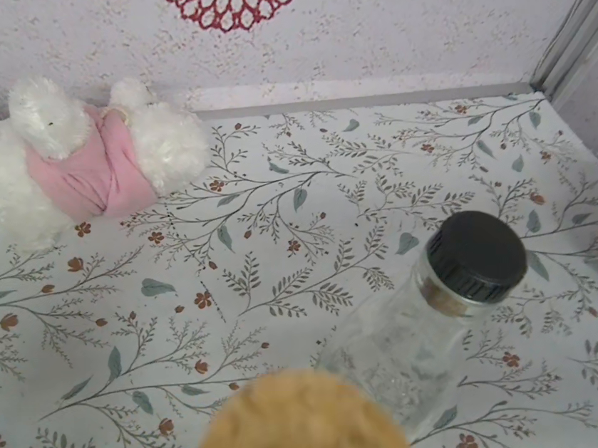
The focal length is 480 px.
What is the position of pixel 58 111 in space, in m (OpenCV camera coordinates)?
(-0.177, -0.077, 0.330)

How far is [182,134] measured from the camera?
0.413 m

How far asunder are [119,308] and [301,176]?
0.236m

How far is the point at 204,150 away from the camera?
1.413 feet

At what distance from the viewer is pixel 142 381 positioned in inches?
14.85

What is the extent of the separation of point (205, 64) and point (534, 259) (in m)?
0.413

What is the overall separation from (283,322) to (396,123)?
0.975ft

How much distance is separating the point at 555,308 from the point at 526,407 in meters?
0.107

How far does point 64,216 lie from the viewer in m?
0.397

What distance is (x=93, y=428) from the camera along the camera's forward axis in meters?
0.349

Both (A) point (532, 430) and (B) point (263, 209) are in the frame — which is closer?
(A) point (532, 430)

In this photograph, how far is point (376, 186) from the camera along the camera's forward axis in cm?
54.3

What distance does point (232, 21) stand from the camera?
543mm

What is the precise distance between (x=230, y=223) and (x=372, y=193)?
0.528 ft

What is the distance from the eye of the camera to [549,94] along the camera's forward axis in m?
0.734

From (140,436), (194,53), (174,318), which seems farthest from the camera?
(194,53)

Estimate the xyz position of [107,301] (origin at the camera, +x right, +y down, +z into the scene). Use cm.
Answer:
(-17.4, 6.6, 41.0)

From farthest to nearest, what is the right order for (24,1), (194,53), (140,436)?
(194,53)
(24,1)
(140,436)

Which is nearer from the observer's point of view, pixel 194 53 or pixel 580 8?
pixel 194 53

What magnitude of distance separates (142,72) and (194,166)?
196 mm

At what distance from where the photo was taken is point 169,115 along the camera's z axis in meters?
0.414

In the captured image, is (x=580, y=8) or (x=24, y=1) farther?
(x=580, y=8)

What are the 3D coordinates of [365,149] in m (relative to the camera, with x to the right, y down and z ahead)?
(0.071, -0.081, 0.574)
